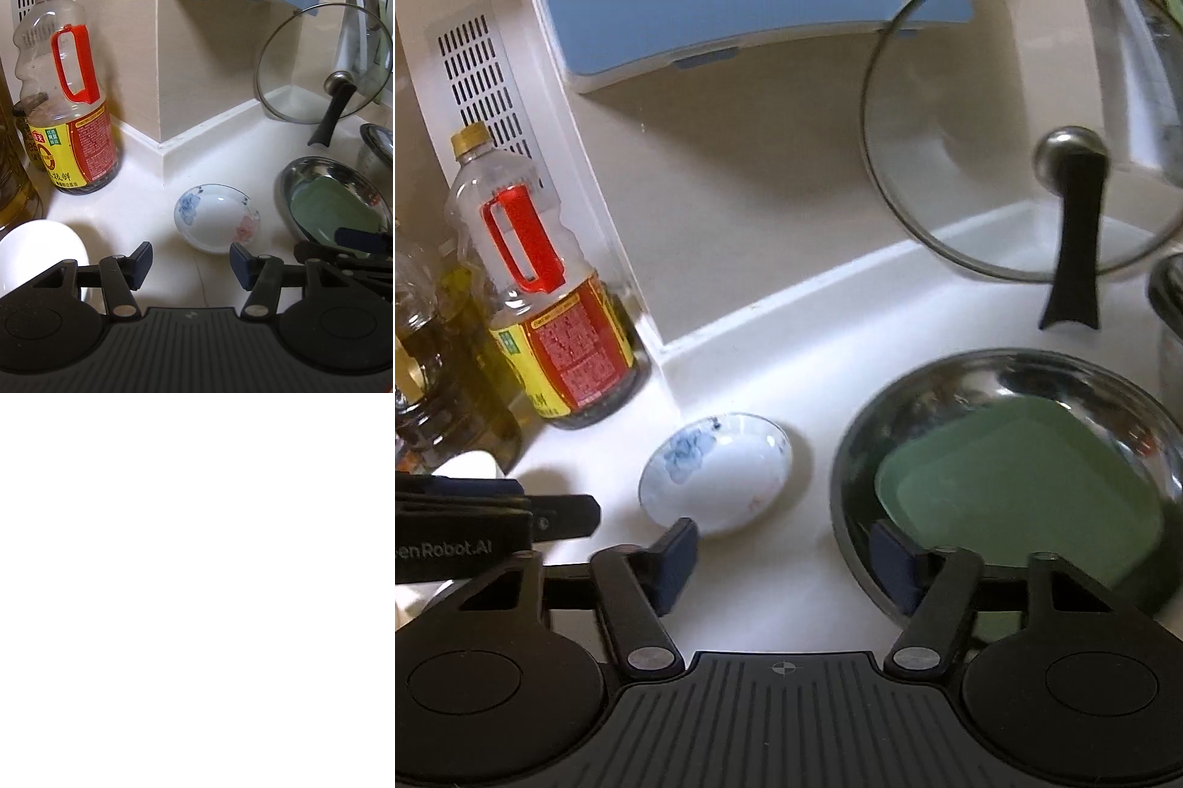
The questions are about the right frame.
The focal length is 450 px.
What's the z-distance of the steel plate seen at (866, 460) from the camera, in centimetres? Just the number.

24.8

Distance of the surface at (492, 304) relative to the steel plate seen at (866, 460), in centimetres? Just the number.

32.1

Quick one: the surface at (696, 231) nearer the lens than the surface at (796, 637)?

no

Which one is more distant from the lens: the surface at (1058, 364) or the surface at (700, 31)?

surface at (1058, 364)

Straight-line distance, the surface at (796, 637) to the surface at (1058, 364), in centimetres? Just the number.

22.6

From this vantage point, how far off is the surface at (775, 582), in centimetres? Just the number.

22.7

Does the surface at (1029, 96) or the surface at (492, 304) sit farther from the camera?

surface at (1029, 96)

